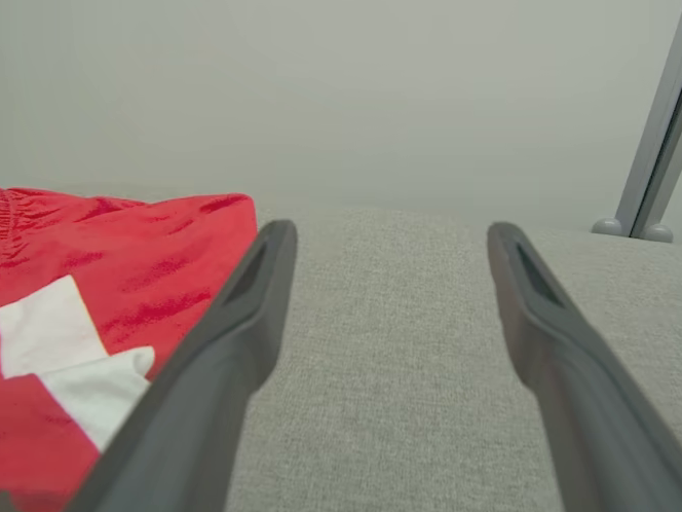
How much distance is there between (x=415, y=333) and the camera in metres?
0.279

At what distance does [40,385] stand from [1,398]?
0.013 m

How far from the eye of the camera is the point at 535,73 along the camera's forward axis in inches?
22.82

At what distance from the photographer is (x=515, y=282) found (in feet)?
0.280

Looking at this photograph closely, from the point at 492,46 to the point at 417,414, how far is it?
0.495 metres

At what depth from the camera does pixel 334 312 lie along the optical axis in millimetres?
295

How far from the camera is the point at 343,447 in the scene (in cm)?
22.3

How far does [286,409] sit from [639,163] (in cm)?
59.3

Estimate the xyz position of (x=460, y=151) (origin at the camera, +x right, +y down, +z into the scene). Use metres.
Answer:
(0.161, -0.139, 0.656)

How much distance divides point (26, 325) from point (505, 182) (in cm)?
57.3

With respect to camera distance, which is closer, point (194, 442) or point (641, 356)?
point (194, 442)

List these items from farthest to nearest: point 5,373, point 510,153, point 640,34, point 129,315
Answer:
point 510,153
point 640,34
point 129,315
point 5,373

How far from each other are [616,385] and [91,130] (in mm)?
828

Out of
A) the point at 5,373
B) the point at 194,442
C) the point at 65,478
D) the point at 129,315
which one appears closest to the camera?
the point at 194,442

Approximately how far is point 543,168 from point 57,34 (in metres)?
0.681

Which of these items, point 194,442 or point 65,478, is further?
point 65,478

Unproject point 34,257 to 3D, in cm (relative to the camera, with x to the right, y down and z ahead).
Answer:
(-15.6, 0.0, 27.7)

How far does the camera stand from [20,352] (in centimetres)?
23.2

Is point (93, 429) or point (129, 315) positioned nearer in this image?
point (93, 429)

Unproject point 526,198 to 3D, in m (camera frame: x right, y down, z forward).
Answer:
(0.258, -0.077, 0.672)

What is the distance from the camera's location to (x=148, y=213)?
345mm

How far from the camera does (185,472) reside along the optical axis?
2.58 inches

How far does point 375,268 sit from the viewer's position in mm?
335
